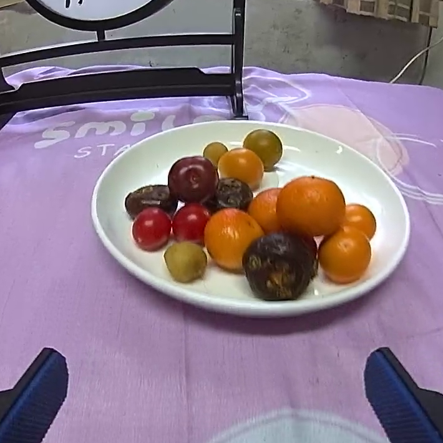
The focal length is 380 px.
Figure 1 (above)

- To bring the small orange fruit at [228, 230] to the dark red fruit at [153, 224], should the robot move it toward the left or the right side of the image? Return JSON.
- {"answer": "left"}
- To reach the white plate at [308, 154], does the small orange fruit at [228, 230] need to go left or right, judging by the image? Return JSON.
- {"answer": "right"}
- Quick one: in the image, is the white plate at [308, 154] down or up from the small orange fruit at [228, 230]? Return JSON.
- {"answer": "up"}
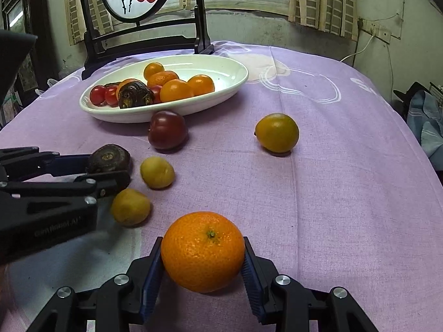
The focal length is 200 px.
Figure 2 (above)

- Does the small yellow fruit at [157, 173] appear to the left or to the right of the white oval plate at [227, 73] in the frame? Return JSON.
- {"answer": "left"}
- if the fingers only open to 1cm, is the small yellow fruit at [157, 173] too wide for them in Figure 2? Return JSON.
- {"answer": true}
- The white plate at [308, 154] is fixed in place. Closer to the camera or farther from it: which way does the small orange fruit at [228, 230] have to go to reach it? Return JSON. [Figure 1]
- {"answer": "farther"}
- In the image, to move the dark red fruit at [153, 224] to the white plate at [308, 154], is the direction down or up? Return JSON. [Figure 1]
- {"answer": "up"}
